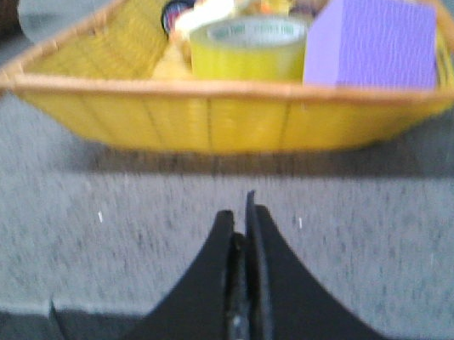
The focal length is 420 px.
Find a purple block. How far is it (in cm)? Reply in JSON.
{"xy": [371, 38], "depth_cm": 24.6}
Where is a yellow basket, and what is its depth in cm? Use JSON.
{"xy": [117, 46], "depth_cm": 39.2}
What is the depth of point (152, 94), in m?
0.245
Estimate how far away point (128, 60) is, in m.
0.396
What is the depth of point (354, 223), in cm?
22.8
